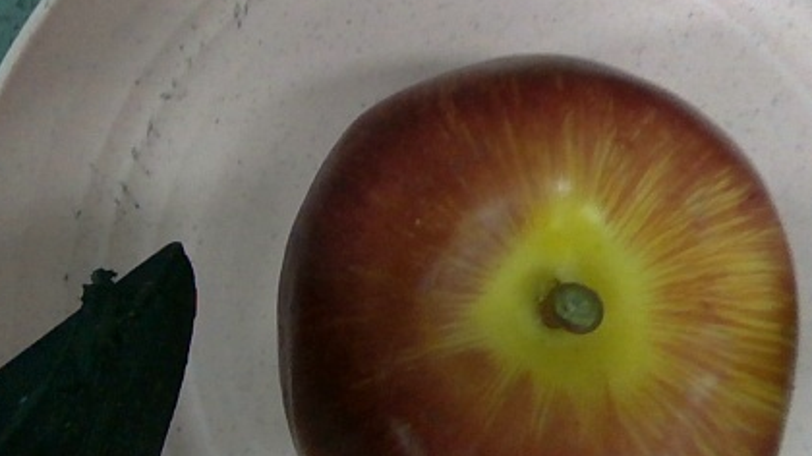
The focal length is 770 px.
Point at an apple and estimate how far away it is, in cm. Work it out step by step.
Location: (540, 286)
Endpoints: (279, 321), (795, 321)
Size in pixels = 795 − 279 = 516 px
Real size ≈ 6.5 cm
Distance = focal length × real size ÷ size in pixels = 770 × 6.5 ÷ 516 = 9.7 cm
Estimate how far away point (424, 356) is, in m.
0.091
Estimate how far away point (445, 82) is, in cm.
10.7
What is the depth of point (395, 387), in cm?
9.0
